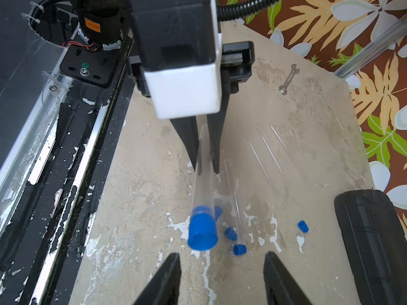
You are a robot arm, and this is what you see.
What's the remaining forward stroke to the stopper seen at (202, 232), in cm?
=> ~0.8 centimeters
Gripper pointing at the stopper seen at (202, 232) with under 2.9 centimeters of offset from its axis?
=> yes
